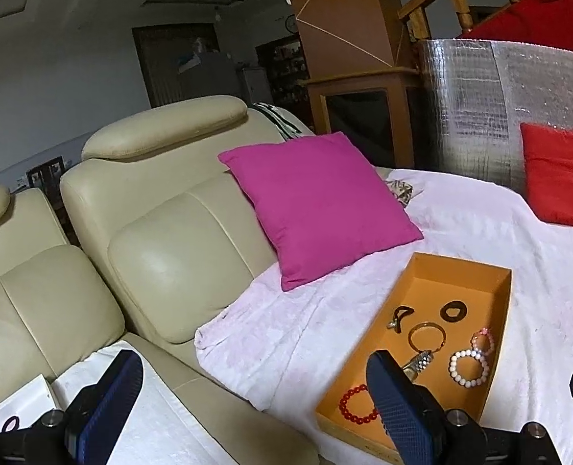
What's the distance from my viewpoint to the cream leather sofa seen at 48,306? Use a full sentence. Seen from the camera, the cream leather sofa seen at 48,306 lies at a depth of 0.522 m.
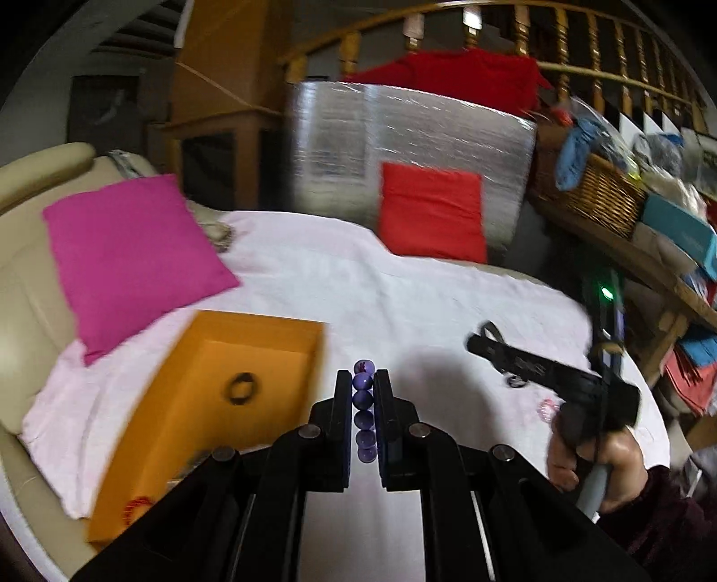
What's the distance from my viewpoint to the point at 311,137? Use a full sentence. Seen from the camera, the point at 311,137 lies at a depth of 0.954 m.
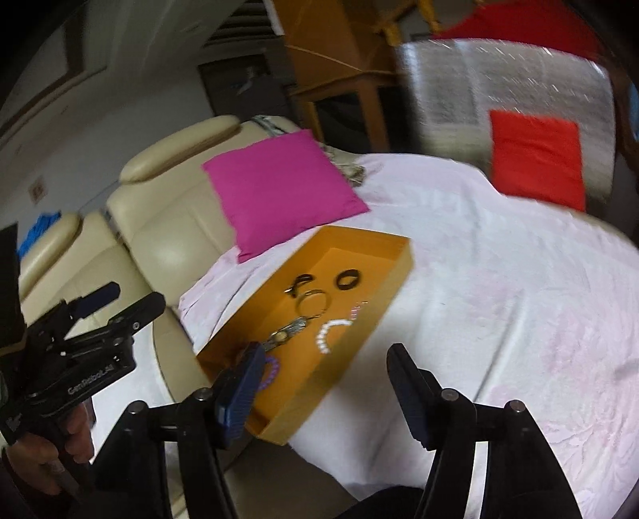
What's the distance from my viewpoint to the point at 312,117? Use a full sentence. Seen from the camera, the point at 312,117 lies at a depth of 1.030 m.
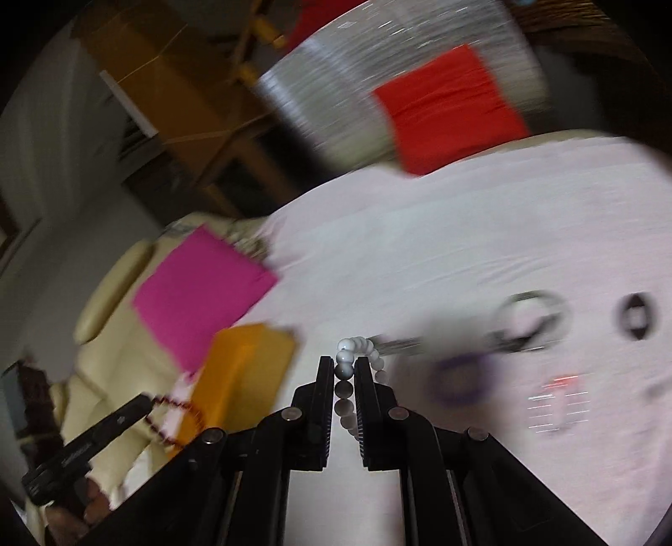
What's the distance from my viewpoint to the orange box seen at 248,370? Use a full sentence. Seen from the camera, the orange box seen at 248,370 lies at a depth of 0.318 m.
